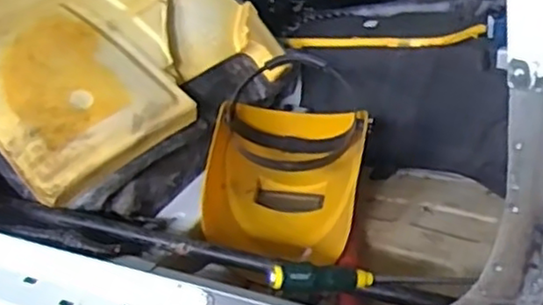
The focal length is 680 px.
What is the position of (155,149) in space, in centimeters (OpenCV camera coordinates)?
(-18.5, -0.5, 108.3)

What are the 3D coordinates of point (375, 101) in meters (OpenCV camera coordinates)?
(0.194, -0.095, 1.268)

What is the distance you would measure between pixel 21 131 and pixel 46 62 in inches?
5.36

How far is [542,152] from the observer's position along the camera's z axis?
0.523m

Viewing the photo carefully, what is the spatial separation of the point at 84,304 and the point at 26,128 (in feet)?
1.118

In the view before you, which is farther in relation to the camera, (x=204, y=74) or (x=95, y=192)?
(x=204, y=74)

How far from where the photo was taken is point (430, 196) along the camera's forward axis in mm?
1148

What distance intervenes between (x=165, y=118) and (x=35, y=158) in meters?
0.207

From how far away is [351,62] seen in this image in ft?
4.173

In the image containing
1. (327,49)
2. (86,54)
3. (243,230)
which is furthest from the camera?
(327,49)

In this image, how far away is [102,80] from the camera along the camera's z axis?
1.109 m

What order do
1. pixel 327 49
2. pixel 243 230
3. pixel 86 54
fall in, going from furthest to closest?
1. pixel 327 49
2. pixel 86 54
3. pixel 243 230

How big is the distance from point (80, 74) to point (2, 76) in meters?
0.120

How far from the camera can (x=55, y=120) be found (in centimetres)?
106.7

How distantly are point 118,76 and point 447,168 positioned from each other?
0.601 m

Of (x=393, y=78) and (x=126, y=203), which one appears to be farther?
(x=393, y=78)

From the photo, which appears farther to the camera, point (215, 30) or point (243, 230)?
point (215, 30)

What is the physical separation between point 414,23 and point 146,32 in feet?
1.910

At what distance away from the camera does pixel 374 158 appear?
123.7 centimetres

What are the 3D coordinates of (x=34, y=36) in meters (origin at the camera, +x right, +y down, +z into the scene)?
(-0.397, -0.195, 1.139)

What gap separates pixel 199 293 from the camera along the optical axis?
30.59 inches

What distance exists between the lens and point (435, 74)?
1.217 meters

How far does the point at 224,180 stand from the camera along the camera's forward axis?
1075 millimetres
